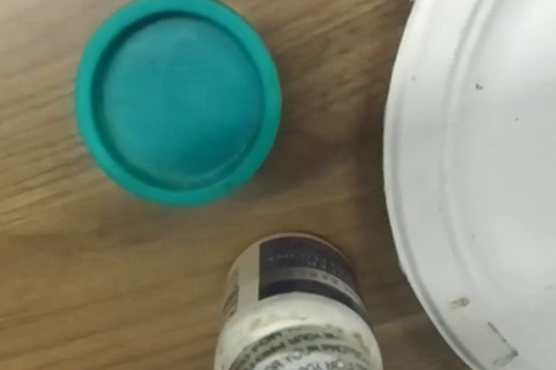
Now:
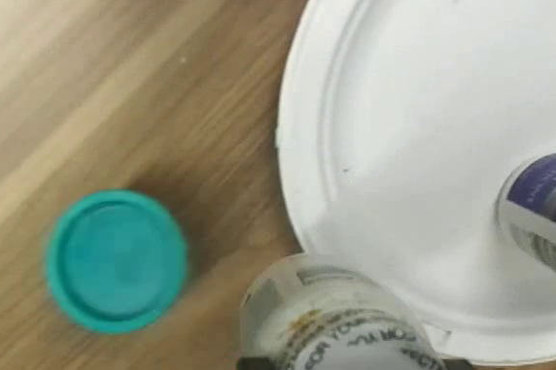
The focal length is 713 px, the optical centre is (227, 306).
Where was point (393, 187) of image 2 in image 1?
[525, 135]
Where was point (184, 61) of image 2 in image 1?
out of view
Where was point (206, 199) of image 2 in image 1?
[285, 46]
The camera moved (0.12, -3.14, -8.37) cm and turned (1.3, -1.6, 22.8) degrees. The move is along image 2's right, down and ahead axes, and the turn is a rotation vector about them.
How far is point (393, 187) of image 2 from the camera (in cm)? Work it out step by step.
Same point in image 1: (525, 135)
Lens distortion: small
With the camera's turn undone = (525, 135) rotated by (-1.3, 1.6, -22.8) degrees = (459, 44)
Disparity in y = 44 - 187 = -143 px
Pixels from centre = 44 - 306 = -262 px
Depth = (focal length · move down - pixels from centre · move ahead) / disparity = (713 · (-3.14) - (-262) · (-8.37)) / (-143) = (-2238.82 - 2192.94) / (-143) = -4431.76 / (-143) = 31.0 cm
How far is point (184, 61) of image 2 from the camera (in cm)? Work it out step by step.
Same point in image 1: out of view, so can't triangulate
Depth by eye ≈ 28.4 cm
